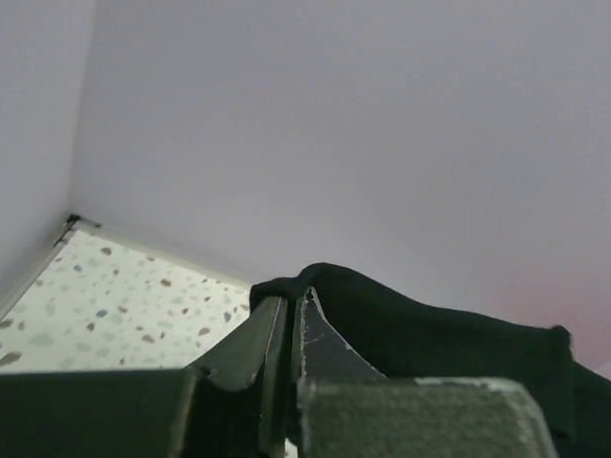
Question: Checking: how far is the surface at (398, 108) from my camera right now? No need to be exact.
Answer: 57 cm

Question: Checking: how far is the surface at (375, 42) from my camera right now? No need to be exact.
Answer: 52 cm

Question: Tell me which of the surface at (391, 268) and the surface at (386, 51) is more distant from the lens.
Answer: the surface at (391, 268)

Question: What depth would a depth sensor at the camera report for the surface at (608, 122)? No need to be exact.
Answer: 56 cm

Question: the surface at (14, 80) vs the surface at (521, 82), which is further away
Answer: the surface at (521, 82)

